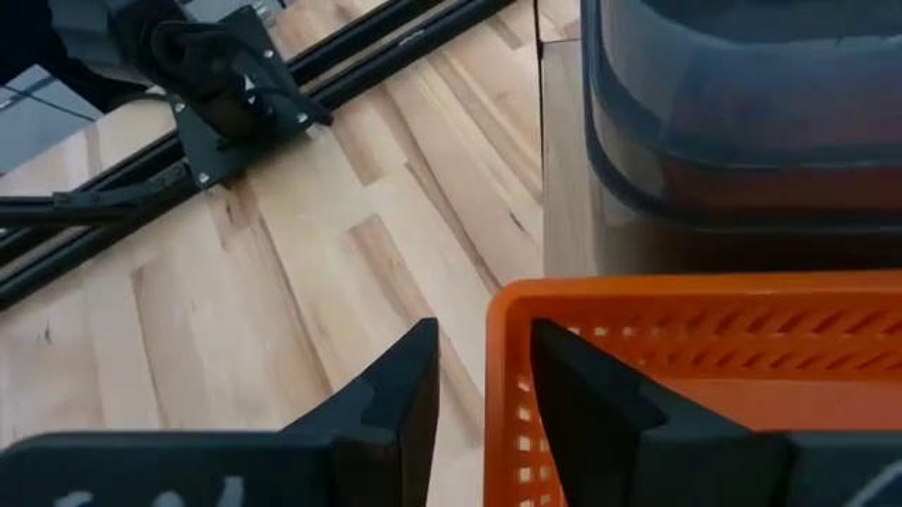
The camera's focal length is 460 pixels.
Homework: given the wrist camera view, must the robot's hand move up or down to point directly at the orange basket at (775, 345)?
down

How far is the orange basket at (775, 345) laterally from where the fingertips are, in centimetres? Leave out the unit. Positive means right.
8.1

Quick check: fingertips to the orange basket at (775, 345), along the approach axis, how far, in centimetres? Leave out the unit.
1.4

